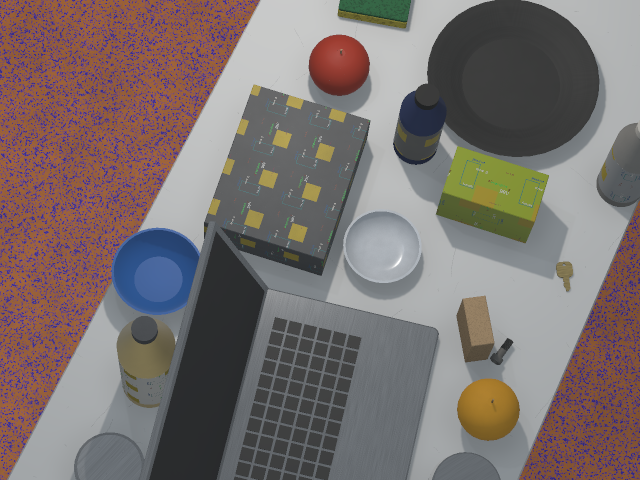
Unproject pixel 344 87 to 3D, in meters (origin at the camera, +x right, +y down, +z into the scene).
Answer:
(0.031, -0.196, 2.565)

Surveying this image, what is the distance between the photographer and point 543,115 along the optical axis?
8.578 feet

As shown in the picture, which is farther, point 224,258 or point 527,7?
point 527,7

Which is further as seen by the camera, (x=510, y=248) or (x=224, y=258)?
(x=510, y=248)

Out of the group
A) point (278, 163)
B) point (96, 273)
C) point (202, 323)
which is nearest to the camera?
point (202, 323)

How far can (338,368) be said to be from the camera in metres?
2.474

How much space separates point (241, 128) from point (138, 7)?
3.082ft

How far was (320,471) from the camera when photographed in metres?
2.427

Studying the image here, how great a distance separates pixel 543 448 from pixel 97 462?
0.999m

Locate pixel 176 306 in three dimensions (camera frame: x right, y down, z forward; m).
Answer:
(-0.178, 0.083, 2.482)

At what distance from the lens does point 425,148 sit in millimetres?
2537

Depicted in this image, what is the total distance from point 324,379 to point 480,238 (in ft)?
0.917

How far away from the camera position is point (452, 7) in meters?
2.666

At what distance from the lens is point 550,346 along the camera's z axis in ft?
8.236

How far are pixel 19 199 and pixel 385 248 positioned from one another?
3.067ft

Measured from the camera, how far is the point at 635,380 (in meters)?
3.219

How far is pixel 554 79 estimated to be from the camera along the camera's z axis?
8.639ft
